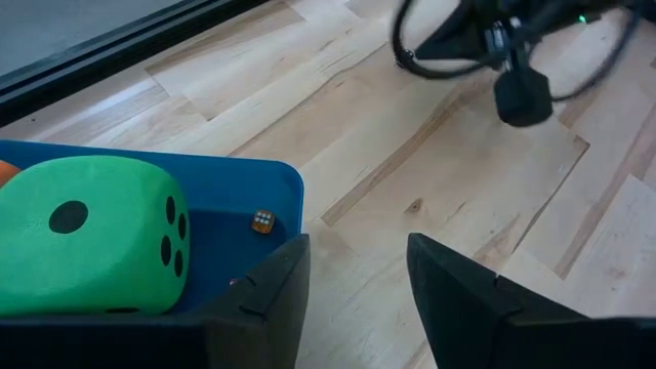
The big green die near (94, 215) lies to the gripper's left.
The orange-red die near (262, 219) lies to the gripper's left.
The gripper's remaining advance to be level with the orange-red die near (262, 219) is 12.7 cm.
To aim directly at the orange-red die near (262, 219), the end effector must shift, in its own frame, down.
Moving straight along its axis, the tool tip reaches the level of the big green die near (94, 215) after 5.3 cm.
